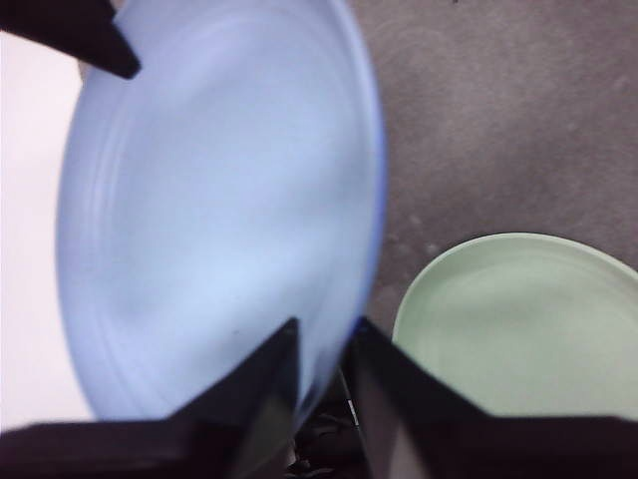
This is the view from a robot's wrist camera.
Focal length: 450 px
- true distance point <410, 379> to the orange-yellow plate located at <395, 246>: Not in this picture.
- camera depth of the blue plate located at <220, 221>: 0.184 meters.
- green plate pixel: <518, 319>
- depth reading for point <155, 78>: 0.193 meters.
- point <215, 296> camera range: 0.182 meters.
